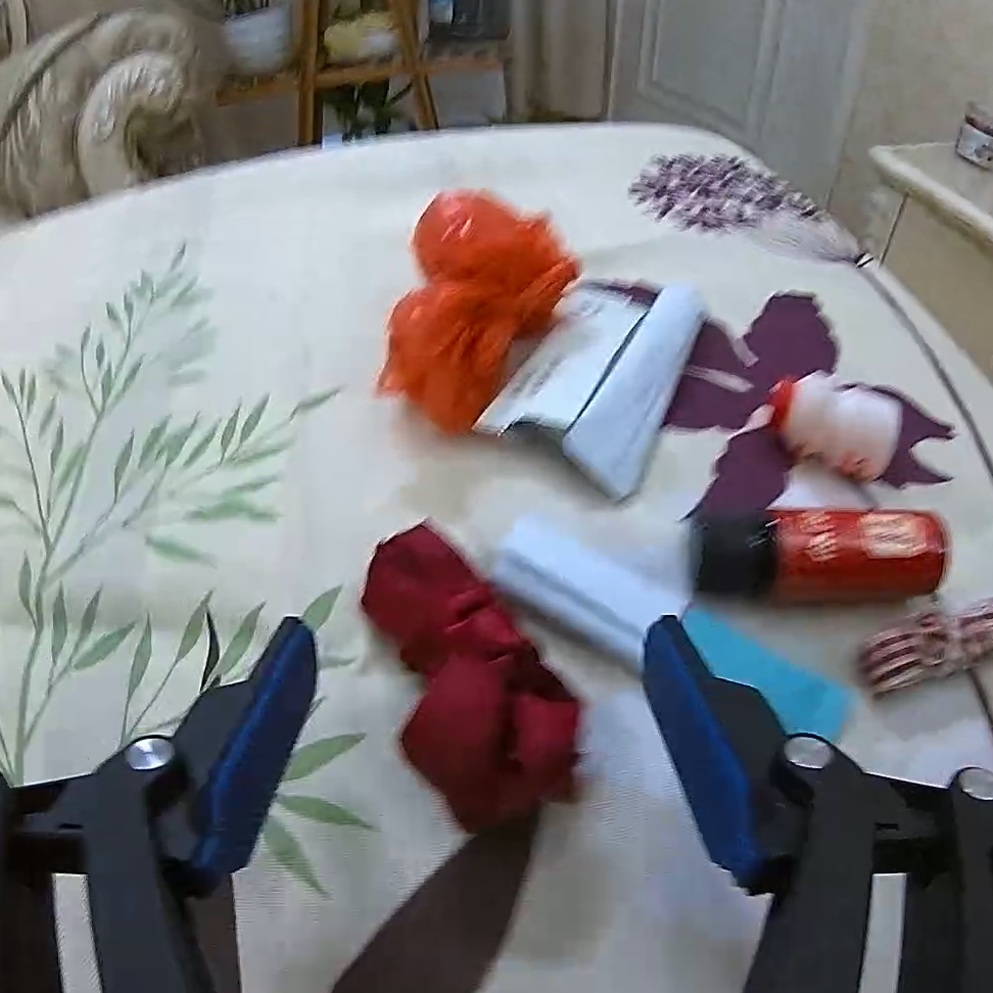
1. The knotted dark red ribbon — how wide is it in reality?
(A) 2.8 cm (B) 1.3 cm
A
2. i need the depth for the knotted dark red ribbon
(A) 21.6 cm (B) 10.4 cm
B
